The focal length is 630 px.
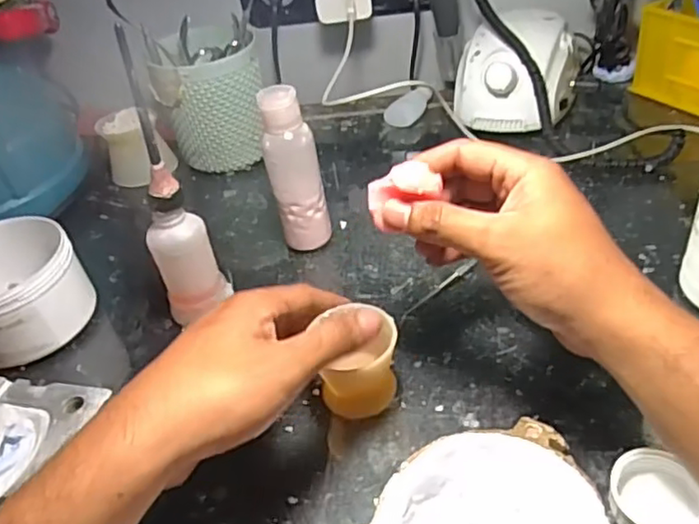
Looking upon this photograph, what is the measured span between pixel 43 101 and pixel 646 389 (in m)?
0.52

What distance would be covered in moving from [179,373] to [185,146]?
1.188ft

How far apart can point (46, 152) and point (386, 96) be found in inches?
13.10

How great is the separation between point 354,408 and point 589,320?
0.492 ft

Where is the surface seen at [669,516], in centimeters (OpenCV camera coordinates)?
(15.1, 12.0, 29.0)

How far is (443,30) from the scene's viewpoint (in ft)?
2.05

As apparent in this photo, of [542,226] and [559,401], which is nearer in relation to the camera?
[542,226]

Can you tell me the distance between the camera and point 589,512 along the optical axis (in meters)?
0.28

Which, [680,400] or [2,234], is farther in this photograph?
[2,234]

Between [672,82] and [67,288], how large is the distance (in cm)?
56.0

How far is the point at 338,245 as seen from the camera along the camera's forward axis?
1.654 ft

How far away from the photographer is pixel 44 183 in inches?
22.56

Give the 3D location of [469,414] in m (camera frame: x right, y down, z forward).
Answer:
(0.070, 0.088, 0.363)

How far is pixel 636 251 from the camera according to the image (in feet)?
1.49

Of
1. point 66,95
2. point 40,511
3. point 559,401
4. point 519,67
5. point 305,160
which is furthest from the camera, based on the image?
point 66,95

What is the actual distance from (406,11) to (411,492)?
1.713 ft

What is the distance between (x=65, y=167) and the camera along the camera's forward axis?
0.59m

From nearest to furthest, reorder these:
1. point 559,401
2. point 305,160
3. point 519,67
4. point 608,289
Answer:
point 608,289, point 559,401, point 305,160, point 519,67

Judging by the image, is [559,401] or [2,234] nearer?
[559,401]

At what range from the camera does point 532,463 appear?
30.3 centimetres

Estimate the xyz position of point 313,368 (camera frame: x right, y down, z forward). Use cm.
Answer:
(-1.7, 5.1, 30.5)

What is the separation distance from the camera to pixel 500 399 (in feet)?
1.21

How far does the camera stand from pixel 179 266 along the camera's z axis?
42.9 cm
